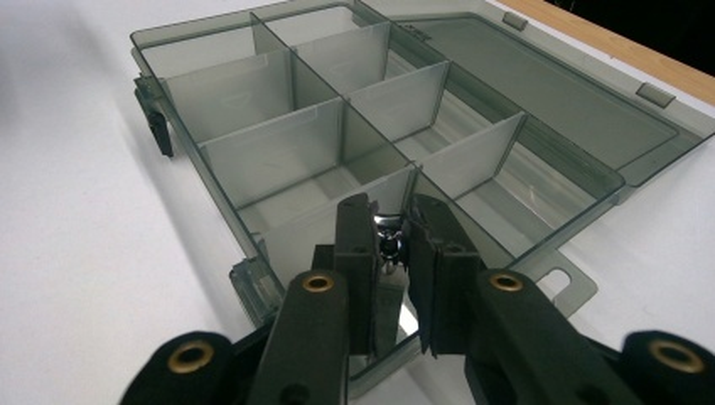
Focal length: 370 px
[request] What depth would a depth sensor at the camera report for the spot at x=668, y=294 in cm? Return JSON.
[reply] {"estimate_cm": 15.4}
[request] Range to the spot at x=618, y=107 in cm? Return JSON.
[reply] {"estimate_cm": 23.6}
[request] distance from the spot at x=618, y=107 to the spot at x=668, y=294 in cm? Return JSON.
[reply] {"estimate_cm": 13.5}
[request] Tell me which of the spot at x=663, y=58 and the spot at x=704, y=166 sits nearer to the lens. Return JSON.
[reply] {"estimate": "spot at x=704, y=166"}
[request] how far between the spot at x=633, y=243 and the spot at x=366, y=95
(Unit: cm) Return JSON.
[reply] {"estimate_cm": 14.2}
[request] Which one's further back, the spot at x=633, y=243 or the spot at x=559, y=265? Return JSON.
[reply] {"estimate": "spot at x=633, y=243"}
